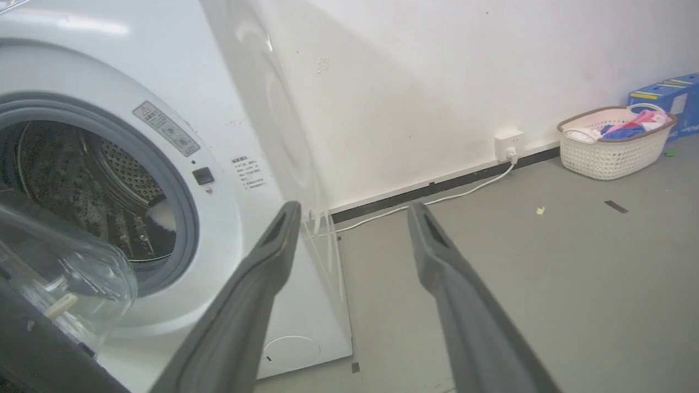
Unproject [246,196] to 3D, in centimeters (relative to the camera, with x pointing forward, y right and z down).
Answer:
(36.8, -14.1, 0.0)

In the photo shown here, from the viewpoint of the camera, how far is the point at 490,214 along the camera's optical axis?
0.863 m

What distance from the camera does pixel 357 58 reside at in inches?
31.63

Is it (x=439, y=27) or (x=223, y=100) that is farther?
(x=439, y=27)

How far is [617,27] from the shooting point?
0.841 meters

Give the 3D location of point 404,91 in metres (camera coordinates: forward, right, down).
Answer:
(0.859, 0.172, -0.335)

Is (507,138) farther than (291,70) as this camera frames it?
Yes

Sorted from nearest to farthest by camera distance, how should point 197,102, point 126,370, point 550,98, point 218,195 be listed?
point 197,102 → point 218,195 → point 126,370 → point 550,98

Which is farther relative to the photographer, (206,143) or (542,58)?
(542,58)

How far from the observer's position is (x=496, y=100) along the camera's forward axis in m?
0.909

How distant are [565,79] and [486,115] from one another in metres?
0.294

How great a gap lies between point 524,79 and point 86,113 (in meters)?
1.111

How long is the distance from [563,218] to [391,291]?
53.6 cm

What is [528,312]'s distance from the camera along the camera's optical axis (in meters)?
0.575

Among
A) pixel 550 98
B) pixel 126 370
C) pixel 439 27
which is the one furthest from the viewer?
pixel 550 98

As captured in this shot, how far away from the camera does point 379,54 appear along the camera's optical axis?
80.5 centimetres

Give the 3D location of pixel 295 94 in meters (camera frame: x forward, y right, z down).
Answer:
(0.829, -0.167, -0.315)

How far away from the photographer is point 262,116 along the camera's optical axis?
369 mm

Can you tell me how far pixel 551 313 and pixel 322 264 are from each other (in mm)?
493

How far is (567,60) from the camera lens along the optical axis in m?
0.875

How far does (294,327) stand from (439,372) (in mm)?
297

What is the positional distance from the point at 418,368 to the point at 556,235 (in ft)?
1.701

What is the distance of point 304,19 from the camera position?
0.744m
